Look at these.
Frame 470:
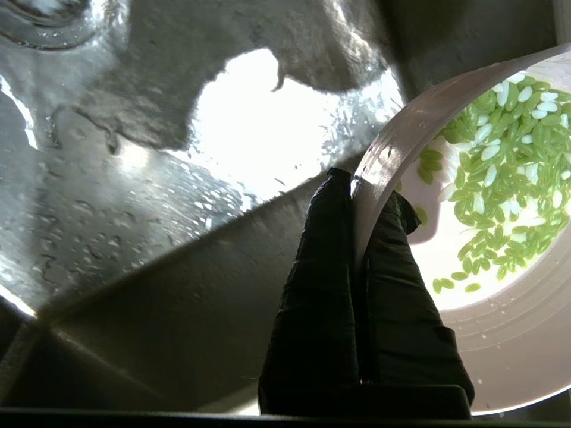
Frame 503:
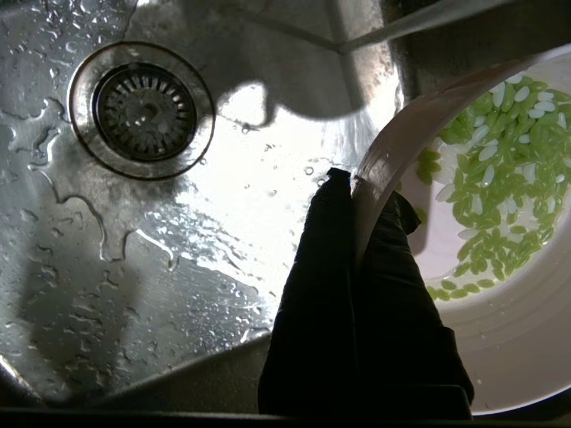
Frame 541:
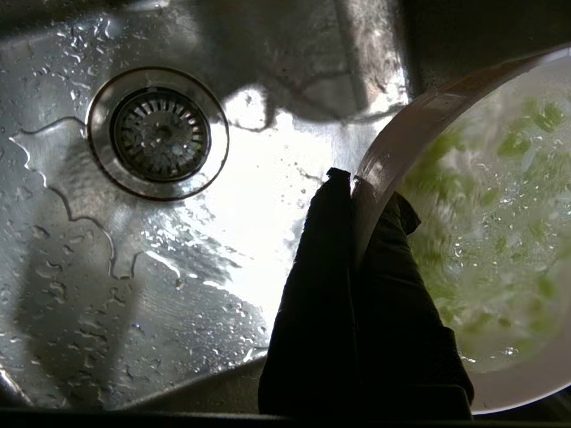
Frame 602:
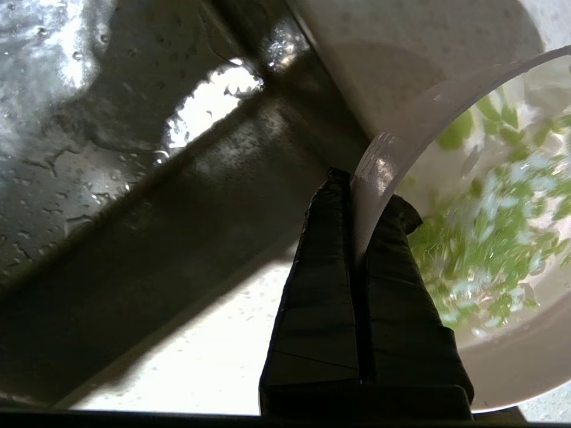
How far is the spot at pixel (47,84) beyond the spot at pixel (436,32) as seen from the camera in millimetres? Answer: 162mm
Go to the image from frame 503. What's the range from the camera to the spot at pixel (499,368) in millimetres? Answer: 150mm
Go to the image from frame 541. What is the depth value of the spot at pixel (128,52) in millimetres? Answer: 316mm
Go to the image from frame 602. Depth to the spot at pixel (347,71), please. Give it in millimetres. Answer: 155mm
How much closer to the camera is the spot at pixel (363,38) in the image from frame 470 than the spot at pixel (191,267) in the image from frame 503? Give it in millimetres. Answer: 53mm
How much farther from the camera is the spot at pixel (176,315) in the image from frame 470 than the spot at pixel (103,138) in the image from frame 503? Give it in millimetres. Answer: 118mm
